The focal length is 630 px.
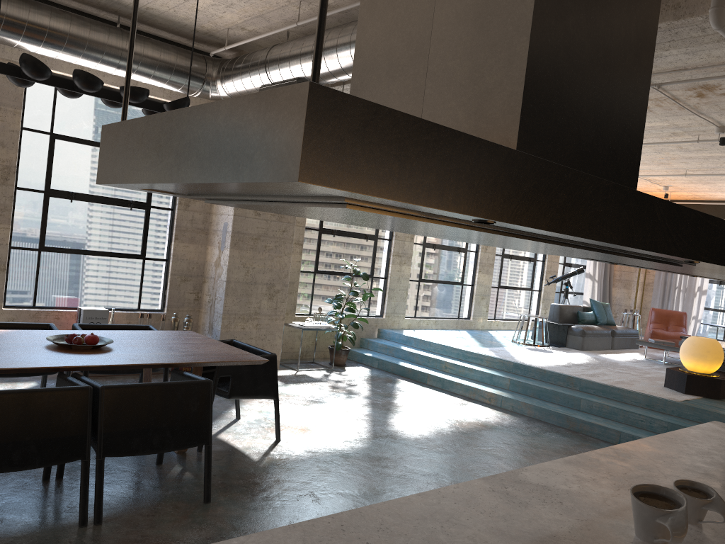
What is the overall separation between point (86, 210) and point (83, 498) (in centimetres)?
442

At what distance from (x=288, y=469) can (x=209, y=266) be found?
3.88m

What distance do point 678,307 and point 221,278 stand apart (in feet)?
35.7

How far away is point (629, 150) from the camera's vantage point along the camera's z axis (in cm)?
111

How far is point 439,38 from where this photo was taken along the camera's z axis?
40.3 inches

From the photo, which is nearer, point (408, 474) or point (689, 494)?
point (689, 494)

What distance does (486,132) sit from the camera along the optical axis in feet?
3.08

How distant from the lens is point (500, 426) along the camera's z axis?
21.5 ft

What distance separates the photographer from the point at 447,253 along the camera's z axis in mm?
11122

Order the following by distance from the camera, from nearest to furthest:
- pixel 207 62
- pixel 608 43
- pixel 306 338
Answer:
pixel 608 43
pixel 207 62
pixel 306 338

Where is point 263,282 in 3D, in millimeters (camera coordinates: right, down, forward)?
(-1245, 138, 7917)

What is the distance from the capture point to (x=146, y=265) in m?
7.56

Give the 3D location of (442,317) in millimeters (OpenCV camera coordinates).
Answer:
(1431, 813, 11184)

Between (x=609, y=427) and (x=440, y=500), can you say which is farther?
(x=609, y=427)

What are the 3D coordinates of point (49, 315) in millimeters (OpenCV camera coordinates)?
(-3402, 474, 6833)

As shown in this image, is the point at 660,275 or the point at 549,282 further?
the point at 660,275

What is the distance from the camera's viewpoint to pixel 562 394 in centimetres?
722

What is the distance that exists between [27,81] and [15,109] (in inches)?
104

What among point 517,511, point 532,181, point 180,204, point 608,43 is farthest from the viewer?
point 180,204

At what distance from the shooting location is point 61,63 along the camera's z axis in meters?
6.60

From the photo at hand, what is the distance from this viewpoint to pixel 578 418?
22.0 feet

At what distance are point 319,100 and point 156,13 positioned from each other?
660 cm

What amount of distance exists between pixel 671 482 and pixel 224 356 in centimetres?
321
